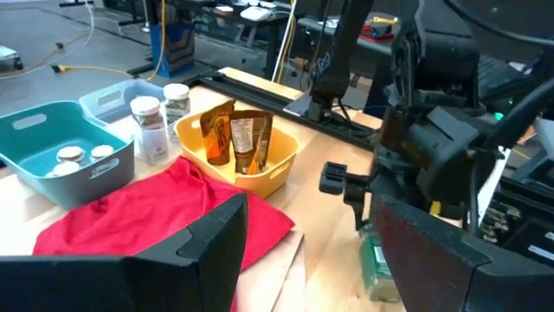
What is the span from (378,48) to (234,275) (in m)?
0.938

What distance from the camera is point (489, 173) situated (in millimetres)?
255

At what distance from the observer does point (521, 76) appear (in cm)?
45.4

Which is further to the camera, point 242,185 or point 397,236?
point 242,185

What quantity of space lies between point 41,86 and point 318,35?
8.704 ft

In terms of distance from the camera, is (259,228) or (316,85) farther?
(316,85)

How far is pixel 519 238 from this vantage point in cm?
55.9

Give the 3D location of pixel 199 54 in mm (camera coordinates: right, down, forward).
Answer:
(-967, -1261, 3362)

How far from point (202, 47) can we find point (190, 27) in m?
0.631

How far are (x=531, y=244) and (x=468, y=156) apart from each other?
499mm

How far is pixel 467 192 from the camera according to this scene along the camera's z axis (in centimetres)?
25.4

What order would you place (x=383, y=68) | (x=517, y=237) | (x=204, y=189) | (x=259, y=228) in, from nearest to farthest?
1. (x=259, y=228)
2. (x=204, y=189)
3. (x=517, y=237)
4. (x=383, y=68)

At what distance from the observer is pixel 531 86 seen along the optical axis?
0.440 m

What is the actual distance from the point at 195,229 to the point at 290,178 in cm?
47.0

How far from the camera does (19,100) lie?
224.0 cm

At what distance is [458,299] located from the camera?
6.1 centimetres

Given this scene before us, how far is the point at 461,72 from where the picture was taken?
274mm

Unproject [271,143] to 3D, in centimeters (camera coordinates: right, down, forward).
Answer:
(-1.6, -2.9, 53.7)

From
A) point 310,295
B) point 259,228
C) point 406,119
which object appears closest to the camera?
point 406,119

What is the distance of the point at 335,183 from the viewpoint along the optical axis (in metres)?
0.376

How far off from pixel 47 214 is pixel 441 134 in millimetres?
526

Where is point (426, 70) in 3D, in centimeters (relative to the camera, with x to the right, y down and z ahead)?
(14.3, -8.6, 27.1)

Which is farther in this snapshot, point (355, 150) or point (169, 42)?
point (169, 42)
